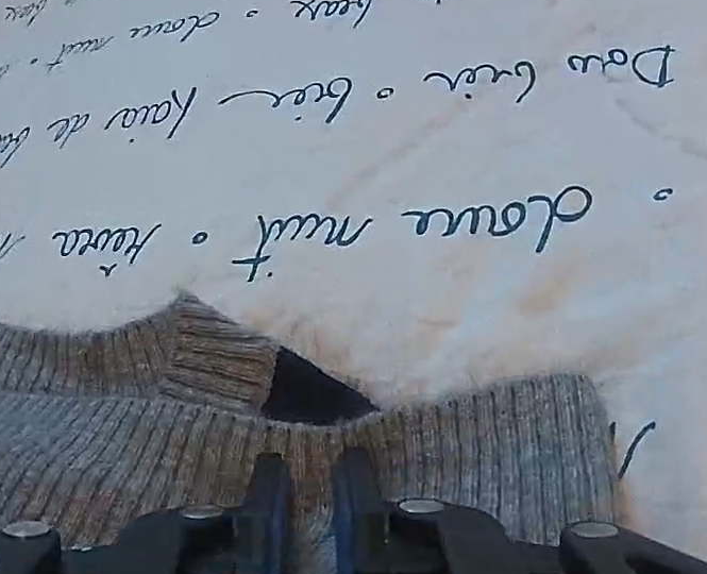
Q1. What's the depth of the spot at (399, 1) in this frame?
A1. 28.3 centimetres

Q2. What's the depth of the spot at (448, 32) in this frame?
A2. 25.8 centimetres

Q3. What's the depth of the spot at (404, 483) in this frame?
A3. 12.7 centimetres

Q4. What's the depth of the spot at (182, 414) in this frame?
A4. 15.3 centimetres

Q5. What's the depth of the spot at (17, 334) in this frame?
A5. 21.2 centimetres

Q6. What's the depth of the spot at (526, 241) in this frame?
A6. 18.1 centimetres

